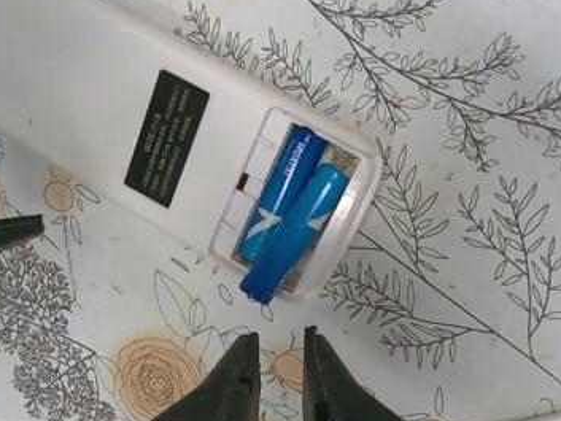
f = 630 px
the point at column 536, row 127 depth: 165 mm.
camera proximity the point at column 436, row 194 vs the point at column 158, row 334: The point at column 436, row 194.
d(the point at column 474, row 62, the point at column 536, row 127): 24 mm.
